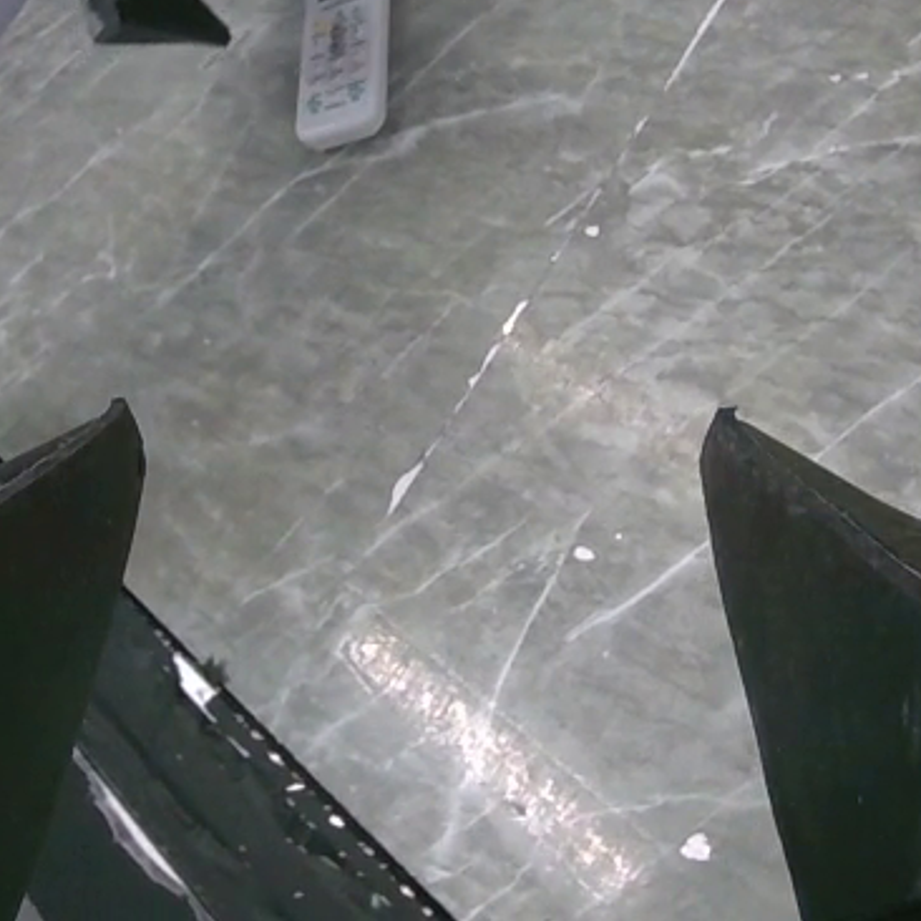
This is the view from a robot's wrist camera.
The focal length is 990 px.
How far away along the pointing direction is the white remote control at <343, 94> from the gripper fingertips?
=> 335 mm
The white remote control at <343, 94> sits on which side of the fingers, left or right?
=> left
